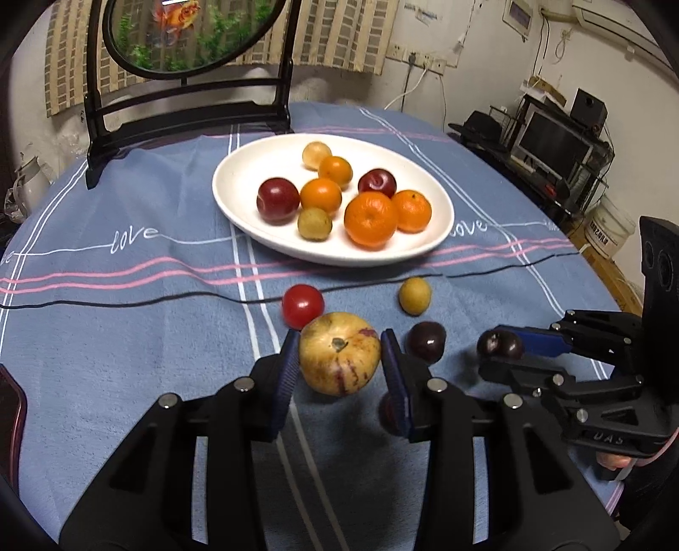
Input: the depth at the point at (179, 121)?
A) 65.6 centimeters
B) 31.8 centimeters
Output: B
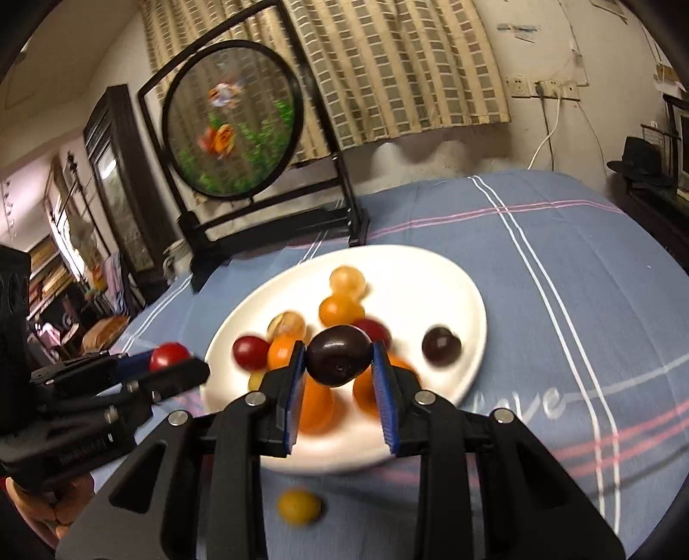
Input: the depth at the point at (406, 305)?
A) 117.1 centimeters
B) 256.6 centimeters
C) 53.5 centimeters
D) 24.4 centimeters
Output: D
